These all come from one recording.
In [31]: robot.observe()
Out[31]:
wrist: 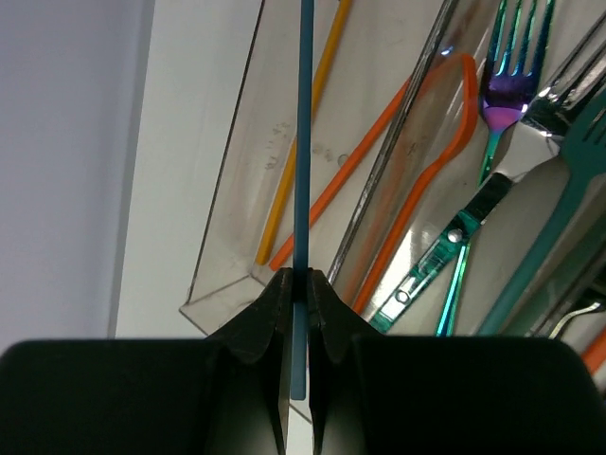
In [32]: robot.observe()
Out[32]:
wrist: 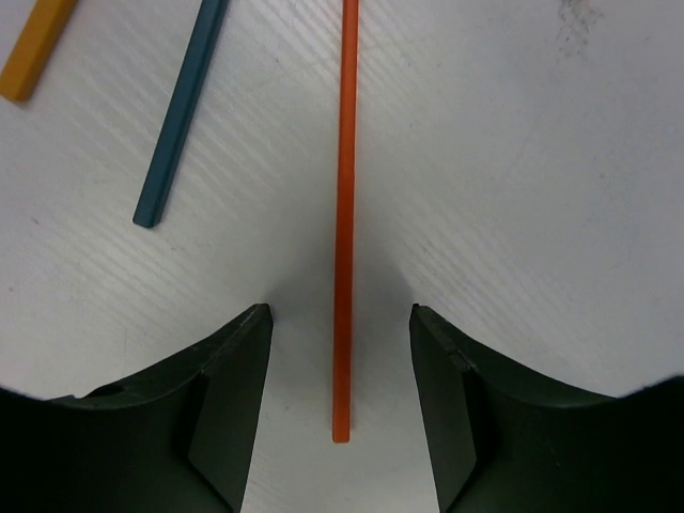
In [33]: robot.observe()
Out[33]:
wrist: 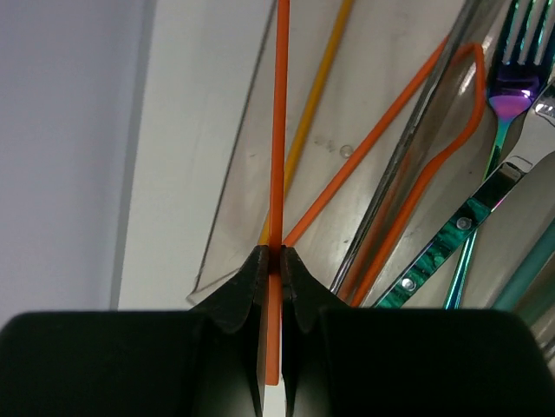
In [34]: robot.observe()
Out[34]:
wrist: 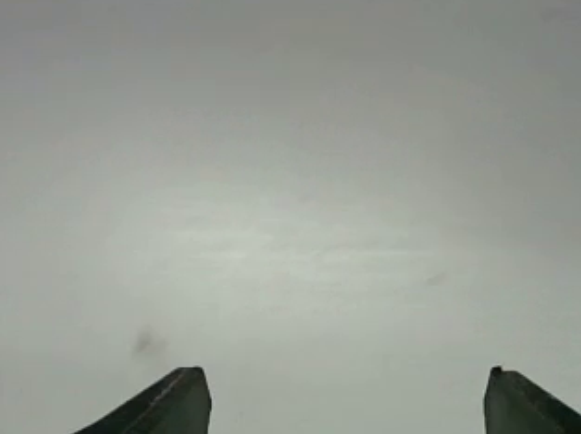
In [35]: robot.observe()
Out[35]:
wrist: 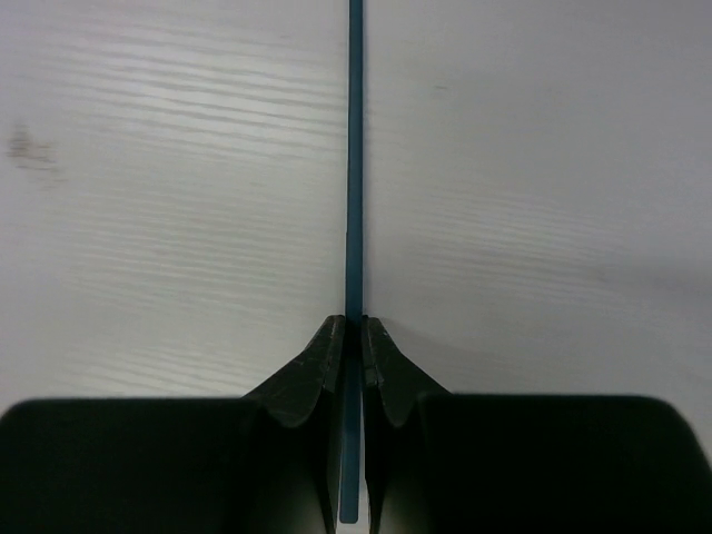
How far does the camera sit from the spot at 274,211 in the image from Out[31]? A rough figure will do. About 252 millimeters from the camera.
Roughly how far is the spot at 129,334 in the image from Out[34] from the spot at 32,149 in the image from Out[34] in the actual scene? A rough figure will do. Best guess: 113 millimeters.
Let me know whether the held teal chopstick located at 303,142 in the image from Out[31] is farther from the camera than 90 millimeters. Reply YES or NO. YES.
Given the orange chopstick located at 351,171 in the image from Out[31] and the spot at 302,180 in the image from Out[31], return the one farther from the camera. It would be the orange chopstick located at 351,171 in the image from Out[31].
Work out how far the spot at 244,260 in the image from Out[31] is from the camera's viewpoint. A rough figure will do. About 279 millimeters from the camera.
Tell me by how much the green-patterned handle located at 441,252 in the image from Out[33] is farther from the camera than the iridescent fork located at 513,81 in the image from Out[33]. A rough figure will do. Around 24 millimeters, I think.
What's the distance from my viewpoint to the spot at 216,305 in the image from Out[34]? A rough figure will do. Around 346 millimeters.
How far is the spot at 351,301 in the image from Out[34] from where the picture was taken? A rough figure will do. It's 328 millimeters away.
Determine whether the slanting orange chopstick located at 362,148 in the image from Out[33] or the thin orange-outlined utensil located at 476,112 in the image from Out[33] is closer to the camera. The thin orange-outlined utensil is closer to the camera.
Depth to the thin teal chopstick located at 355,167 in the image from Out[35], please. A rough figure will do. Close to 148 millimeters.
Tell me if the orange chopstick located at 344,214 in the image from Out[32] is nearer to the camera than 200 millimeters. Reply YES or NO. YES.
